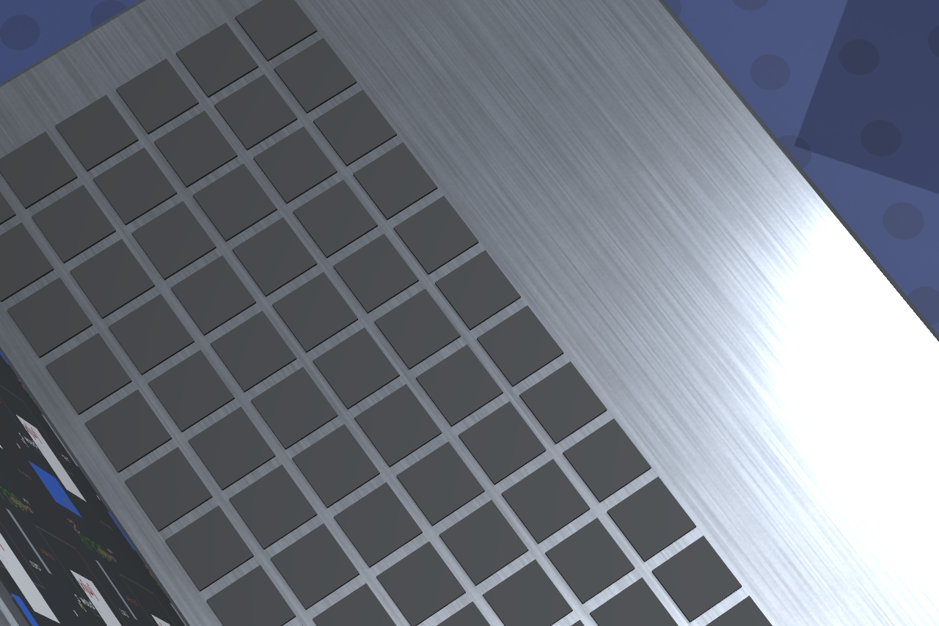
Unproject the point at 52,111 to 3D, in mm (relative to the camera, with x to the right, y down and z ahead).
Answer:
(-111, -54, 739)

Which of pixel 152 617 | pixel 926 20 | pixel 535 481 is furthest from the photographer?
pixel 926 20

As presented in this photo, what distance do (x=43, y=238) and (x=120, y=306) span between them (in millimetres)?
29

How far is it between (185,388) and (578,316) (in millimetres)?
103

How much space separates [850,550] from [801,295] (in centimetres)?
7.0

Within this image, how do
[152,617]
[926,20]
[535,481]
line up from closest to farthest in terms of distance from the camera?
[152,617]
[535,481]
[926,20]

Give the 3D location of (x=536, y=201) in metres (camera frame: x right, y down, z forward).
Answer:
(0.018, -0.029, 0.729)

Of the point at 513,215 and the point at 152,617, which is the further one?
the point at 513,215

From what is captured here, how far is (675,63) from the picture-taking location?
74.4 cm

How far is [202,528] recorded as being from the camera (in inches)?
27.32

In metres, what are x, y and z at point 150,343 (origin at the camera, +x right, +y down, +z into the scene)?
(-0.082, 0.008, 0.713)

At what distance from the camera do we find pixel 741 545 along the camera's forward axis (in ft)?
2.273

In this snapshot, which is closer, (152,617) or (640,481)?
(152,617)

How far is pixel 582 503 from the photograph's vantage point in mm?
696

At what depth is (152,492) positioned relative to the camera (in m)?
0.698

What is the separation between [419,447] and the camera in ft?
2.305

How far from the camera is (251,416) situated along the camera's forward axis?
706 millimetres

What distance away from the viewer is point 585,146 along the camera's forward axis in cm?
73.5

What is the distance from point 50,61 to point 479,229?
0.126m

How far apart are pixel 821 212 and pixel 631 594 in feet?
0.383

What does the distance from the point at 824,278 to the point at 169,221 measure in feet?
0.563

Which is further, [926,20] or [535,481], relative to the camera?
[926,20]

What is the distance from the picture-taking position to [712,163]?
73.3 centimetres
